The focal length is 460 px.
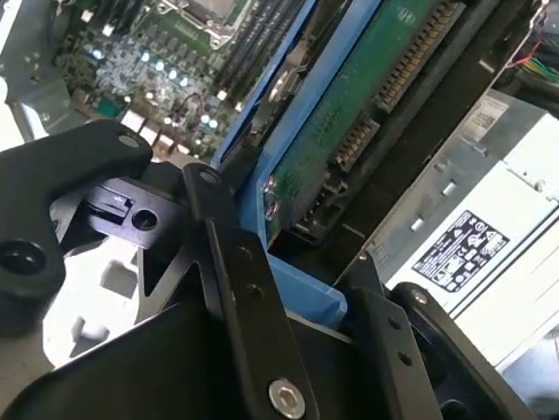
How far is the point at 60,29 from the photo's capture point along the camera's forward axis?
0.389 meters

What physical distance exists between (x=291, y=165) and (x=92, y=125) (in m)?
0.056

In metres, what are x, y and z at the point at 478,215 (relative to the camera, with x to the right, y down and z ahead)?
(0.153, 0.004, 0.357)

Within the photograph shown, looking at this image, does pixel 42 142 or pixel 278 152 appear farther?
pixel 278 152

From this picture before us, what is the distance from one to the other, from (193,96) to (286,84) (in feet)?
0.980

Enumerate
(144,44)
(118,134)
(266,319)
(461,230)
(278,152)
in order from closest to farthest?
(266,319)
(118,134)
(278,152)
(461,230)
(144,44)

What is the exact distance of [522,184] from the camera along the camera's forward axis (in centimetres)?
34.8

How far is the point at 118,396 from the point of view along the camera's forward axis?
6.2 centimetres

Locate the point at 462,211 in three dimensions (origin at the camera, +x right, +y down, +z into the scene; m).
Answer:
(0.140, 0.001, 0.355)

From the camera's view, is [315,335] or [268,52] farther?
[268,52]

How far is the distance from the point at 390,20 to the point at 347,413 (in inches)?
3.75

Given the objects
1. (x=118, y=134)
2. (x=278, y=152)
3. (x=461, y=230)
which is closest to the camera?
(x=118, y=134)

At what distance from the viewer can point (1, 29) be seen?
0.274 metres

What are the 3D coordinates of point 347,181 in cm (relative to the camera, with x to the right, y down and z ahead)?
(1.8, -0.7, 11.9)

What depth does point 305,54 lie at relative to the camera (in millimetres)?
164

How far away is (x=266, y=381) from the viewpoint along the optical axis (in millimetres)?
68

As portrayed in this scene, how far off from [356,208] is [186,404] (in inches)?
2.76

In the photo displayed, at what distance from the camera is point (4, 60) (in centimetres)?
29.2

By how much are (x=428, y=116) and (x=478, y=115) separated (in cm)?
31.4

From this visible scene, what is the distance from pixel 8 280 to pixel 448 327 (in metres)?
0.099

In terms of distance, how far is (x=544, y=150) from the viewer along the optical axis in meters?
0.338

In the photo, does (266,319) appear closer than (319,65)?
Yes

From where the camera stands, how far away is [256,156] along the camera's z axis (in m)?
0.148
